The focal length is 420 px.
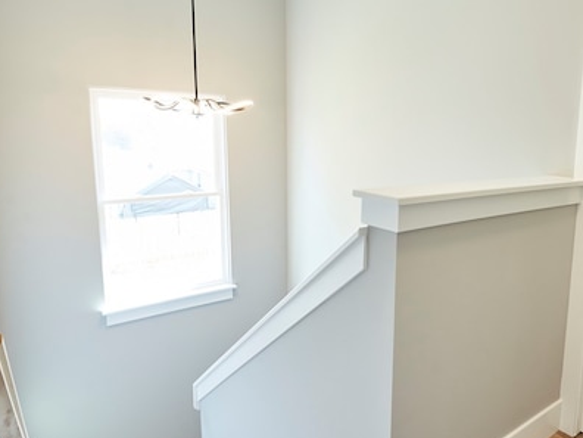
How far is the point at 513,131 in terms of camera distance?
5.46 ft

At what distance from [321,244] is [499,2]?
197cm

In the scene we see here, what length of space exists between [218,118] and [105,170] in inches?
32.2

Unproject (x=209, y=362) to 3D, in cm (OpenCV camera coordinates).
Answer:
(-60, 109, 346)

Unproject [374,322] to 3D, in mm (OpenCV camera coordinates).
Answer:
(229, 276, 1127)

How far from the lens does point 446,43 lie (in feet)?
6.25

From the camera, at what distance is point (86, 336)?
3047 millimetres

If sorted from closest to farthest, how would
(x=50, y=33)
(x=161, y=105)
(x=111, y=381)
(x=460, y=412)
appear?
(x=460, y=412)
(x=161, y=105)
(x=50, y=33)
(x=111, y=381)

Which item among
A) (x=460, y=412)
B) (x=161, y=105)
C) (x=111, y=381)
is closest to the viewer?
(x=460, y=412)

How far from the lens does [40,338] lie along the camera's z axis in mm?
2918

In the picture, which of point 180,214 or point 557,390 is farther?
point 180,214

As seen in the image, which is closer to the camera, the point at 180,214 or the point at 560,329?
the point at 560,329

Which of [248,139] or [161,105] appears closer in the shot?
[161,105]

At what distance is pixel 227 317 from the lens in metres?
3.46

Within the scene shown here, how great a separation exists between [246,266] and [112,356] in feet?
3.47

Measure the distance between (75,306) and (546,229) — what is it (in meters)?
2.82

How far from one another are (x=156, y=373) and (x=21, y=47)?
7.40 feet

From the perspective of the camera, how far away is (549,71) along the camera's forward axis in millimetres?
1487

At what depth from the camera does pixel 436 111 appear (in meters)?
2.02

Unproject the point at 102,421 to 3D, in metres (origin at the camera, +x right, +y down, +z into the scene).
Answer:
(-1.24, 1.35, 3.18)

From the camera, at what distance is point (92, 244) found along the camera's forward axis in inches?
117

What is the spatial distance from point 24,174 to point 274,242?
169cm

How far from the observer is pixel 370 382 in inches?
46.2
